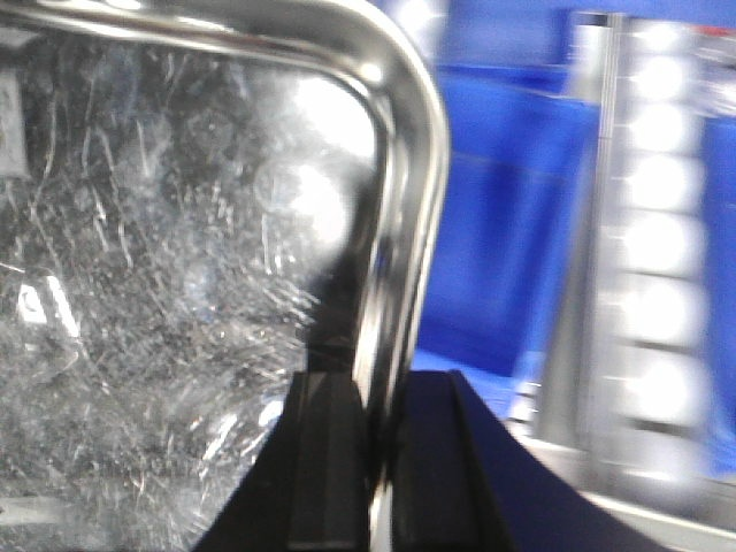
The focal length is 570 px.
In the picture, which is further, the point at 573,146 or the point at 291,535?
the point at 573,146

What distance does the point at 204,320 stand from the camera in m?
0.142

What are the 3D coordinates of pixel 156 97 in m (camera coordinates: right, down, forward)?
(-0.050, -0.038, 0.136)

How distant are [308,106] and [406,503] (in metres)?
0.090

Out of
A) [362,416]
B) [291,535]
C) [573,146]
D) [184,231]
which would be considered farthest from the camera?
[573,146]

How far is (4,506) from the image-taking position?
14.7 cm

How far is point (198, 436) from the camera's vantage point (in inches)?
5.78

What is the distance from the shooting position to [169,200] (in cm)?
13.8

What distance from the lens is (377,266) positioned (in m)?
0.136

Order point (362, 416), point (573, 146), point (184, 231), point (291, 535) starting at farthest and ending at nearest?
point (573, 146) → point (184, 231) → point (362, 416) → point (291, 535)

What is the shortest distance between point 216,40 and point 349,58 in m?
0.032

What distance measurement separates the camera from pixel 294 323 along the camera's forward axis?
143 millimetres

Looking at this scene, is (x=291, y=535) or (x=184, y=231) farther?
(x=184, y=231)

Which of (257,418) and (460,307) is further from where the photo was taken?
(460,307)

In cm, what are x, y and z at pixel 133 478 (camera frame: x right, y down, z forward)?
(-6.0, 5.7, 14.7)

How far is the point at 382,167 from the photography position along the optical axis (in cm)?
13.3

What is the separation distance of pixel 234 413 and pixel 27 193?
7.5 centimetres

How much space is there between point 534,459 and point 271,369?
0.256 feet

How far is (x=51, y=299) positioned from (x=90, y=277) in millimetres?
12

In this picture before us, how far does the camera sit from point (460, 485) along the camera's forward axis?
0.263 ft

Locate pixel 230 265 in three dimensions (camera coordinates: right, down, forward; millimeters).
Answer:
(-34, 2, 140)

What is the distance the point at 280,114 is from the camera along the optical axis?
135 mm

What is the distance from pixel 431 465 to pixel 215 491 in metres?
0.085
